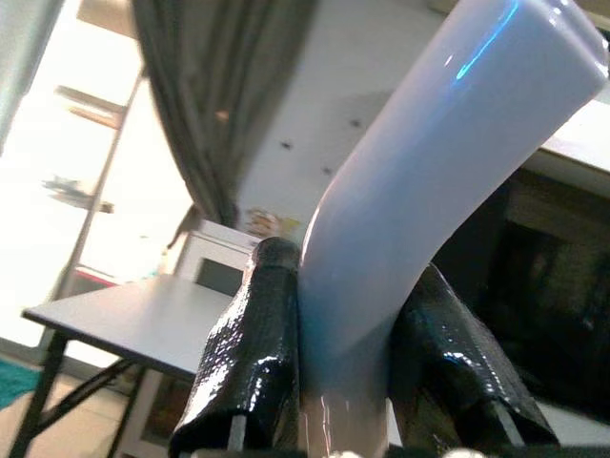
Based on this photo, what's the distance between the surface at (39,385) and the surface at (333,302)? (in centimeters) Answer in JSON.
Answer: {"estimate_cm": 89.8}
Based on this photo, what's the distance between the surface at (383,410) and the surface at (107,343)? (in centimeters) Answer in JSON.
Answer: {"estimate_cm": 73.1}
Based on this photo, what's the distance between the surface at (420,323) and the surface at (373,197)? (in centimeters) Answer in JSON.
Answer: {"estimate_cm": 2.2}
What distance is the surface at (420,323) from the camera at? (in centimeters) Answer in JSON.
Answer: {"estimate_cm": 6.1}
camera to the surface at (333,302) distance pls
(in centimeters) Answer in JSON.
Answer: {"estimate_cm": 6.7}
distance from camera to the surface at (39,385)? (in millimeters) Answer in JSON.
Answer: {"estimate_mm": 743}
